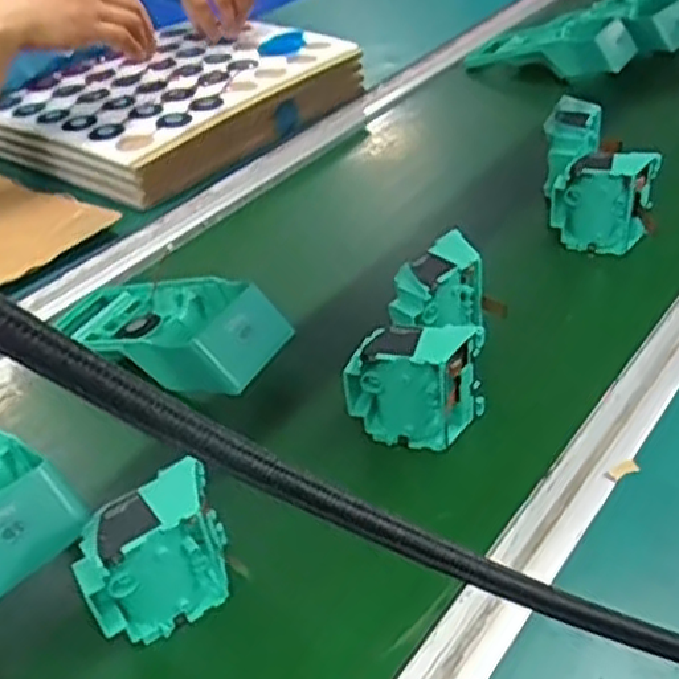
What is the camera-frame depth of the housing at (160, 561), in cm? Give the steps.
Opposite edges: (83, 599), (221, 523)
Physical size across the view ≈ 8.1 cm
Size in pixels = sqrt((221 - 83)^2 + (599 - 523)^2) = 158 px
Focal length ≈ 870 px
Distance from the camera = focal length * physical size / size in pixels = 870 * 8.1 / 158 = 44.6 cm
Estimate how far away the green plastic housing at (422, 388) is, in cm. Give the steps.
Opposite edges: (344, 398), (485, 398)
Physical size across the view ≈ 8.8 cm
Size in pixels = 485 - 344 = 141 px
Distance from the camera = focal length * physical size / size in pixels = 870 * 8.8 / 141 = 54.3 cm
